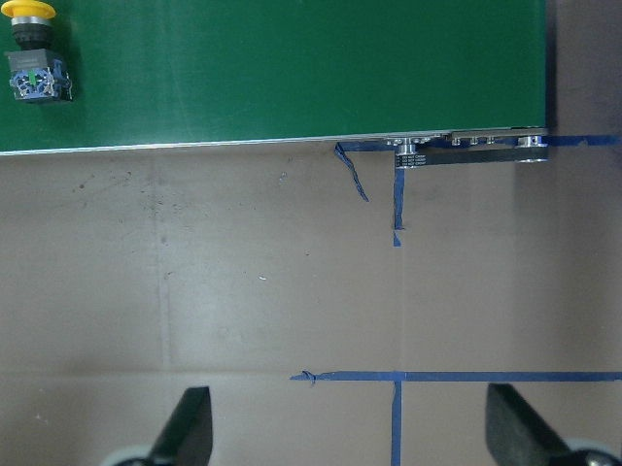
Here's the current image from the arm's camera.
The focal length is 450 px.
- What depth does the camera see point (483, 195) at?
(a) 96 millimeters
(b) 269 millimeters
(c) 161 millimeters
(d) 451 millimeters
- (d) 451 millimeters
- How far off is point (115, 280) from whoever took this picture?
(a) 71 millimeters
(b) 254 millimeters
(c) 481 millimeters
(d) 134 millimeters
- (c) 481 millimeters
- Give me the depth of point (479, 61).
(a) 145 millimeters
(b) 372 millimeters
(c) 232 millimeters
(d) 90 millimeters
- (b) 372 millimeters
